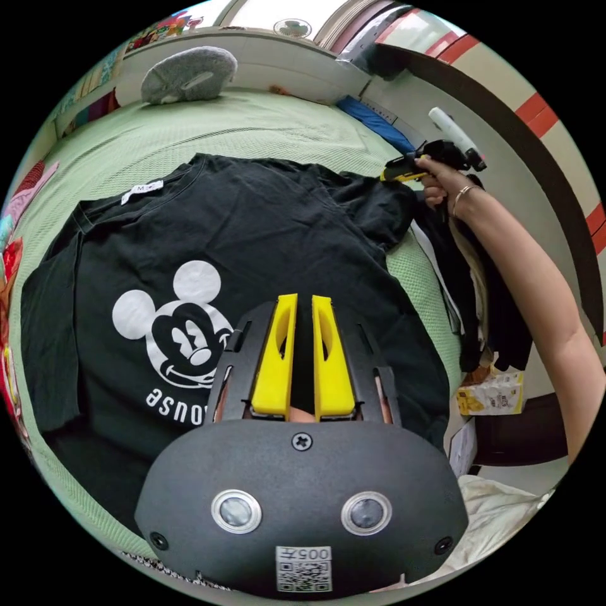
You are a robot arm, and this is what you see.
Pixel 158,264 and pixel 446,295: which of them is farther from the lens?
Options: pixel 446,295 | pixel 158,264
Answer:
pixel 446,295
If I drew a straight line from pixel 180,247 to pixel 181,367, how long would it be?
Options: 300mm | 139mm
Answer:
139mm
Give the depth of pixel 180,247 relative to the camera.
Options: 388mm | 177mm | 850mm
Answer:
177mm
